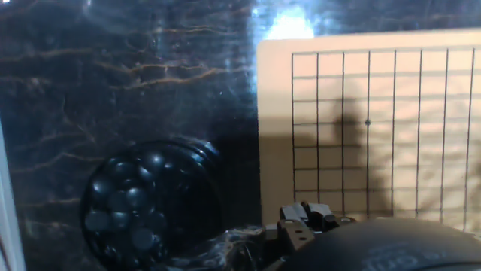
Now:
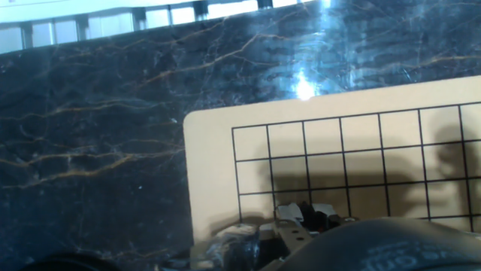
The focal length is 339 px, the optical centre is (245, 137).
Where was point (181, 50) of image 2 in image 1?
out of view
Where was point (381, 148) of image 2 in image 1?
[394, 75]
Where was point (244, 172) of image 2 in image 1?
[298, 86]
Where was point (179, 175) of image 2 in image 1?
[251, 85]
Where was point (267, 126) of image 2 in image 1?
[317, 54]
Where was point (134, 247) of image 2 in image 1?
[214, 135]
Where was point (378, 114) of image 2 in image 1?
[395, 52]
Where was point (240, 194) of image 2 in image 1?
[294, 102]
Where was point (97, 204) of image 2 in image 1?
[187, 103]
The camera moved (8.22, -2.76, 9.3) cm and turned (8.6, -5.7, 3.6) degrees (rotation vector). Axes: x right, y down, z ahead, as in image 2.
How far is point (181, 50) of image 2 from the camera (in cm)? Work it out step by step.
Match in image 1: out of view, so can't triangulate
Depth by eye ≈ 23.6 cm
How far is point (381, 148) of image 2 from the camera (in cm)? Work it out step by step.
Match in image 1: (394, 75)
Lens distortion: small
Corrected for the turn = (394, 75) rotated by (-8.6, 5.7, -3.6) degrees = (430, 114)
Parallax in x = 430 − 381 = 49 px
Pixels from centre = 430 − 245 = 185 px
Depth = (focal length × move right − pixels from centre × move ahead) / parallax = (339 × 8.22 − 185 × 9.3) / 49 = (2786.58 − 1720.5) / 49 = 1066.08 / 49 = 21.8 cm
